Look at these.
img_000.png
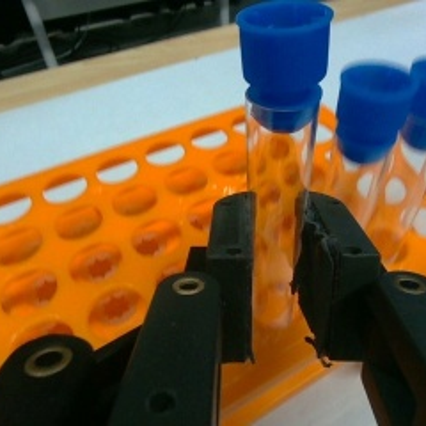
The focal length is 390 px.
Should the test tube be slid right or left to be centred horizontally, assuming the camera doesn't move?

Left.

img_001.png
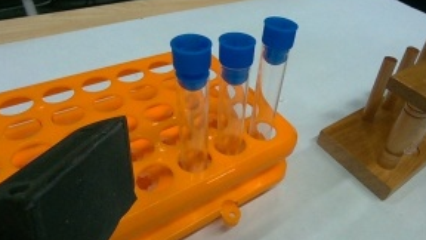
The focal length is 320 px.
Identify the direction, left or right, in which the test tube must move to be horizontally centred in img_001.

Left.

